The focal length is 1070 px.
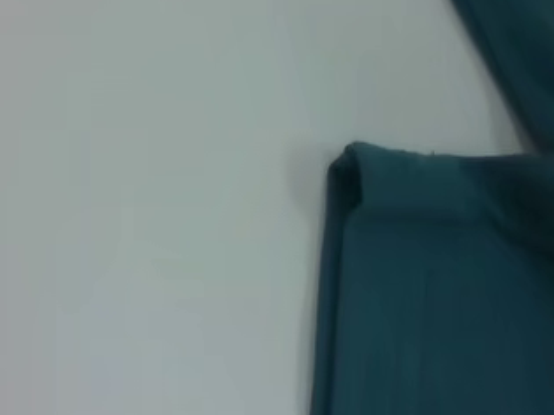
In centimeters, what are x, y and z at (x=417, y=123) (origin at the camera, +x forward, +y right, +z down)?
(27.8, 3.6, -2.1)

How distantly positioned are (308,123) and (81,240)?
68 millimetres

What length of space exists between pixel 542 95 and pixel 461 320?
2.89 inches

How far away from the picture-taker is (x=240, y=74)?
27.3cm

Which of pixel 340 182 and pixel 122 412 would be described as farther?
pixel 340 182

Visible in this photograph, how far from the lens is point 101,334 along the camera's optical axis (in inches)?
8.79

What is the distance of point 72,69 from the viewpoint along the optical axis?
261mm

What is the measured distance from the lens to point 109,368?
0.219 m

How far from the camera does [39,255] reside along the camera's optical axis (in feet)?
0.755

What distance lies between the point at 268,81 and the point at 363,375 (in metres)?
0.083

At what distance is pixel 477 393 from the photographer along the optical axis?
0.236 metres

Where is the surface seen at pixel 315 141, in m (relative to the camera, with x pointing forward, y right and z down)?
(0.267, 0.010, -0.016)

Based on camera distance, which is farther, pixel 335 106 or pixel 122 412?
pixel 335 106

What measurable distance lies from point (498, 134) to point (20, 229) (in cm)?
12.6

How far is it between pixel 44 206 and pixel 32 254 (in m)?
0.013

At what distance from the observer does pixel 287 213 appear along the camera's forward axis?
0.253 m

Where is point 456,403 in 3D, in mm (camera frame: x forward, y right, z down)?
(233, 38, 42)

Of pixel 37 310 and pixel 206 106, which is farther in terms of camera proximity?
pixel 206 106

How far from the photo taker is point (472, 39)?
0.301 m

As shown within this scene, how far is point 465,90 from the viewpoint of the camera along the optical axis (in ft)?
0.947
